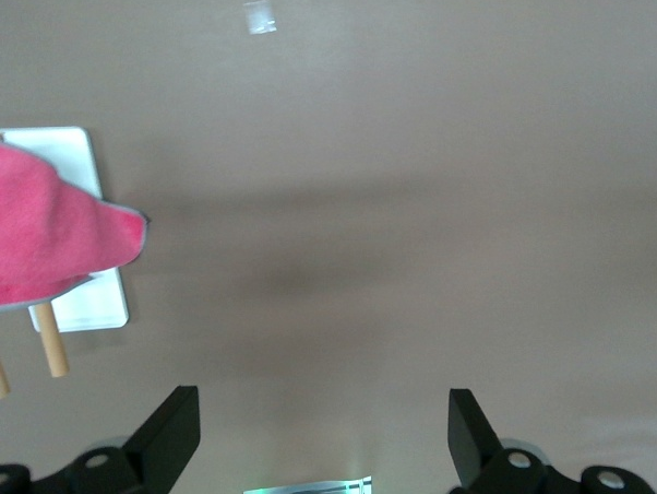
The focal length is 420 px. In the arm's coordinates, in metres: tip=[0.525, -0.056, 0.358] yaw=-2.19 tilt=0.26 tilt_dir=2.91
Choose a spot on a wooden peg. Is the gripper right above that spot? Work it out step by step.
Wooden peg: pixel (49, 347)
Where the gripper would land: (313, 193)
Offset right in the image: about -0.266 m
Offset up in the image: about -0.120 m
Image right, in the arm's axes = (cos(yaw), sin(yaw)) = (cos(-2.19), sin(-2.19)) = (-0.580, -0.814)
Image up, in the arm's axes = (-sin(yaw), cos(yaw)) = (0.814, -0.580)
Move = offset right * image right + offset up * image up = -0.266 * (-0.580, -0.814) + (-0.120) * (0.814, -0.580) = (0.057, 0.286) m
Target = tip + move = (0.525, -0.056) + (0.057, 0.286) = (0.582, 0.230) m
Distance to move = sqrt(0.057^2 + 0.286^2) = 0.292 m
Lined up (within 0.02 m)? 0.292 >= 0.02, so no
